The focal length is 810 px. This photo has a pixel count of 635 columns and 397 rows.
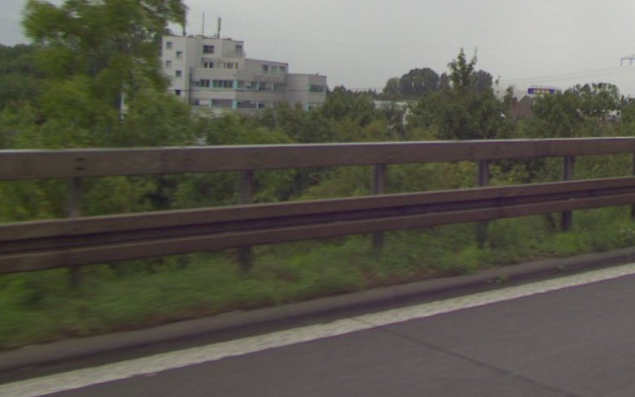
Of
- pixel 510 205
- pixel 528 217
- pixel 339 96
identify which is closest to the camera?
pixel 510 205

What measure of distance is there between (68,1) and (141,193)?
8.87 feet

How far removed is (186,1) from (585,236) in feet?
19.1

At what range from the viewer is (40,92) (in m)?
9.03

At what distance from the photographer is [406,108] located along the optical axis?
3577 centimetres

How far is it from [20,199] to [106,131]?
116cm

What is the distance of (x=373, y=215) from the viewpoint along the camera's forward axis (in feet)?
22.5

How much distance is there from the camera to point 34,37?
9863 millimetres

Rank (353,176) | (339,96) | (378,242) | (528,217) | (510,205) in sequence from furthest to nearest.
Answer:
(339,96) → (353,176) → (378,242) → (528,217) → (510,205)

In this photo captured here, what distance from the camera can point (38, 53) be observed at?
9.61 meters

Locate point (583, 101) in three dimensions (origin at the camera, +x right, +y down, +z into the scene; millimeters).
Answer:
(14278, -4924, 41519)

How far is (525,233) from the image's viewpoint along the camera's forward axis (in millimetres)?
7997

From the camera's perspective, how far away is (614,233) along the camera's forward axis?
8.21m

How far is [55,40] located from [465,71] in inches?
440

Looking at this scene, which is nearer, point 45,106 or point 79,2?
point 45,106

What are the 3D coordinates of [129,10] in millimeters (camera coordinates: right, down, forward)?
(-2103, -2055, 9352)

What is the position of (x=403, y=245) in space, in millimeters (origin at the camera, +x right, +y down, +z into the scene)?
(1270, 654, 11820)

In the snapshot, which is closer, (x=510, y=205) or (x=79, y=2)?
(x=510, y=205)

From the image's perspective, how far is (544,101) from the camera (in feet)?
136

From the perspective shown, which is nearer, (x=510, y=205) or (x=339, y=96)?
(x=510, y=205)

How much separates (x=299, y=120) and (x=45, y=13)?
2059 centimetres

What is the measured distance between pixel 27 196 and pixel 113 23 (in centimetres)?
204

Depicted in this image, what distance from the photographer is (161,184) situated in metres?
9.89
